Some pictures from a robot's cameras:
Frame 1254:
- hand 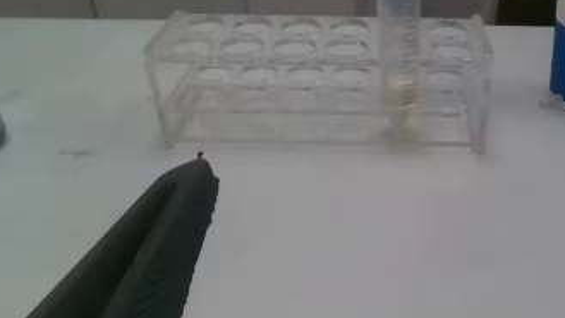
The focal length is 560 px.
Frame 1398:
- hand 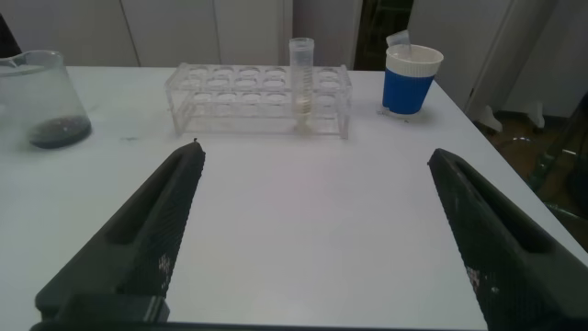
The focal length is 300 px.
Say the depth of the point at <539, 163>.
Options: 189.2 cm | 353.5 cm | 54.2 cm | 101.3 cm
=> 101.3 cm
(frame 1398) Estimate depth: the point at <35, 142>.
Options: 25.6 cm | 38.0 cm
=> 38.0 cm
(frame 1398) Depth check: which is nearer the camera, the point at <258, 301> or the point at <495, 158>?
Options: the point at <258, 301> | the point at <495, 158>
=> the point at <258, 301>
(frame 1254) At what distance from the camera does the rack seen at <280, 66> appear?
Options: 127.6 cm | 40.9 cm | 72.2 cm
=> 40.9 cm
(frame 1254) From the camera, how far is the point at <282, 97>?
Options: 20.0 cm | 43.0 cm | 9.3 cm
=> 43.0 cm
